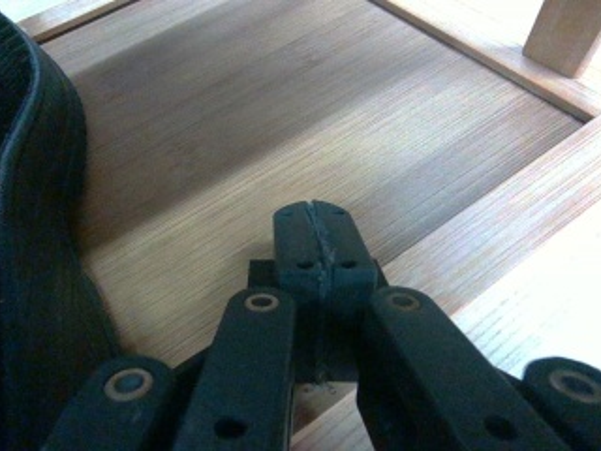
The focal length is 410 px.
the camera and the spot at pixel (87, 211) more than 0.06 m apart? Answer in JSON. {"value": true}
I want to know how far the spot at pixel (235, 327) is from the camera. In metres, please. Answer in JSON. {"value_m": 0.063}
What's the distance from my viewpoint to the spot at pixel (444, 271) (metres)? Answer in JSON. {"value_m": 0.108}
